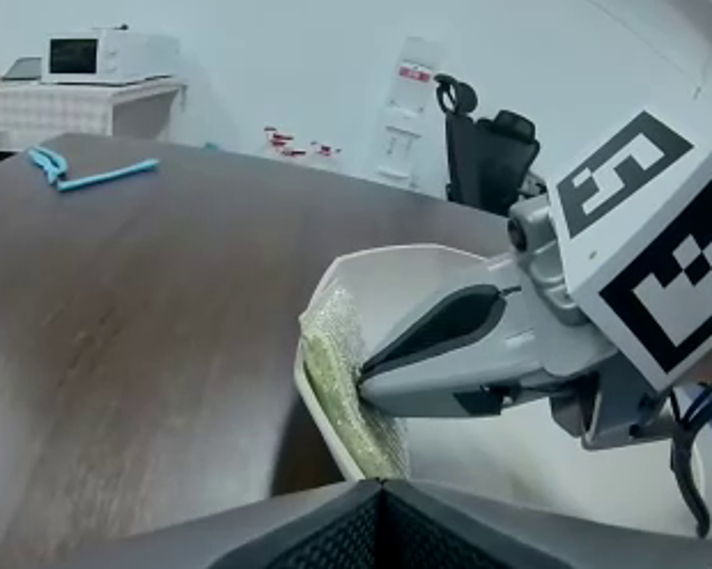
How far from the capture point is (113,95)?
134.2cm

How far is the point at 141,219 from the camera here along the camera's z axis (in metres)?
0.431

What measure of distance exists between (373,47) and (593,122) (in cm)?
196.2

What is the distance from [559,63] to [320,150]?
203.3 cm

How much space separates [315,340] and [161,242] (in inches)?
12.68

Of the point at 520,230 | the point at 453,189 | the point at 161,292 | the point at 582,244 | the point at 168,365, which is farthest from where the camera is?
the point at 453,189

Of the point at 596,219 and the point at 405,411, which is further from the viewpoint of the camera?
the point at 405,411

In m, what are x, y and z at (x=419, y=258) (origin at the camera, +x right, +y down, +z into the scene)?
(0.058, -0.025, 0.317)

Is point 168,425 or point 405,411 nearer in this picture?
point 405,411

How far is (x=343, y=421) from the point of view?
0.171 meters

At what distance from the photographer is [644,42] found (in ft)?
7.075

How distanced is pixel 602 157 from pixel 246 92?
2.688m

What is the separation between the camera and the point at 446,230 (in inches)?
26.16

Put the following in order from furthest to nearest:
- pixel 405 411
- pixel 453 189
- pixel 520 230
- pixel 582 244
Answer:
pixel 453 189, pixel 405 411, pixel 520 230, pixel 582 244

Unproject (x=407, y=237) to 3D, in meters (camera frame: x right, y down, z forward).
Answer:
(0.087, -0.081, 0.586)

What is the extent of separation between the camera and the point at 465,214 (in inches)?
31.02

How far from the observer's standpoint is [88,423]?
199 mm

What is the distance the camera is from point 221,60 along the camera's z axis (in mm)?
2178

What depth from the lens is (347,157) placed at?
2556 millimetres

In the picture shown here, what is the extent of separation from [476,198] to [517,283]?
4.886 feet

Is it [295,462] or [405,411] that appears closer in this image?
[405,411]

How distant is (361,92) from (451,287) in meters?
2.557

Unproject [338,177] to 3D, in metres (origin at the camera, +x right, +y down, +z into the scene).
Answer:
(-0.039, -0.238, 0.760)
